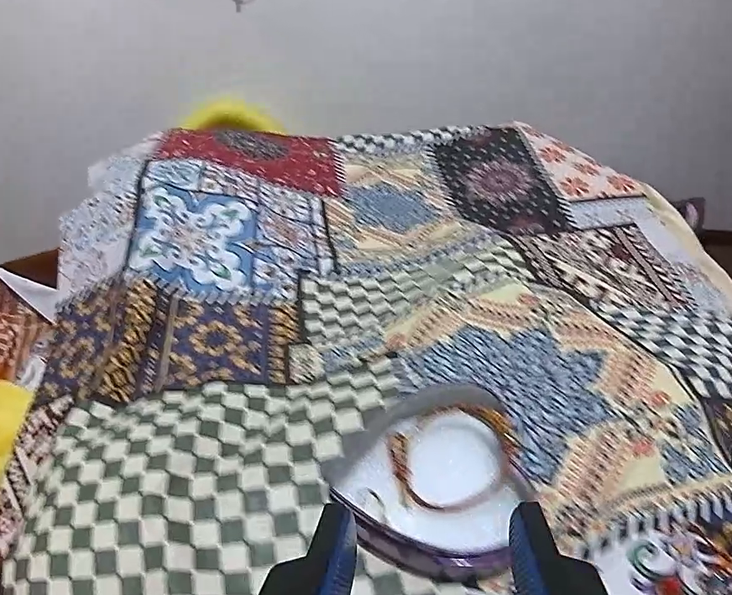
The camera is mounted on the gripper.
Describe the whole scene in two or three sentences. A patchwork-patterned cloth with checks, flowers and star shapes is spread over what looks like a bed, with a plain grey wall behind it. A rounded container with a white inside sits on the cloth, holding a thin brown and orange band or cord. The two dark tips of a gripper reach in from the bottom edge, and there are bits of yellow behind the cloth and at the left.
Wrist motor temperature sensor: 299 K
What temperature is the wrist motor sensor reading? It reads 299 K.
What depth does the camera see the bed at (232, 436) at? I need it in inches. ~11.8 inches
ok so pixel (277, 327) and pixel (650, 430), which one is further away from the camera in this shot Pixel (277, 327)
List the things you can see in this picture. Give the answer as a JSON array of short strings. ["patchwork-patterned cloth", "rounded container with a white inside", "brown and orange band or cord", "two dark gripper tips", "grey wall", "yellow object behind the cloth", "yellow object at the left edge"]
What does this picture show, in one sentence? It shows a gripper facing a rounded container with a brown and orange band inside, resting on a colourful patchwork-patterned cloth.
Guess how far pixel (575, 102) is from the lens. I need it in inches. ~56.7 inches
How far from the bed at (232, 436) is pixel (277, 327)? I need it in inches. ~5.8 inches
